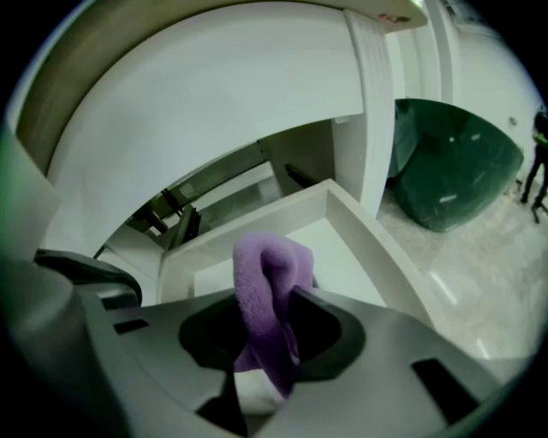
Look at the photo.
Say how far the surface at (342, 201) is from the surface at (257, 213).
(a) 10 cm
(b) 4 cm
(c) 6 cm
a
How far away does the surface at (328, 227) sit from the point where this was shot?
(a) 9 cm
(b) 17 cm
b
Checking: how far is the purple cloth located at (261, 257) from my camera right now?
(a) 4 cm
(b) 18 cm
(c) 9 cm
c
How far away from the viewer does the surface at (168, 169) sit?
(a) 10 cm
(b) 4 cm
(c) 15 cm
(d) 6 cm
d
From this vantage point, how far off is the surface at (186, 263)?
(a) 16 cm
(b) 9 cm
a
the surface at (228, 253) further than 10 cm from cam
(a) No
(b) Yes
b
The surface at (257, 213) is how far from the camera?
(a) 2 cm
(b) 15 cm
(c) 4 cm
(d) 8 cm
b
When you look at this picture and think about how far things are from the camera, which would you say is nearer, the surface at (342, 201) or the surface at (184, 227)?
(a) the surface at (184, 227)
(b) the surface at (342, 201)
b
